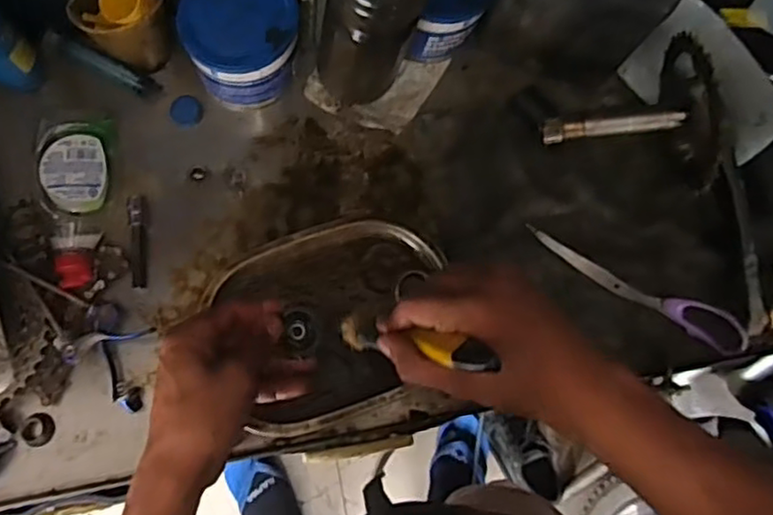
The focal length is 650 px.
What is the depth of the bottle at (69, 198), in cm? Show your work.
Edge pixels: (70, 121), (80, 294)
Actual size: about 15.7 cm
Apparent size = sqrt((80 - 70)^2 + (294 - 121)^2) = 173 px
Depth = focal length * actual size / apparent size = 650 * 15.7 / 173 = 59.0 cm
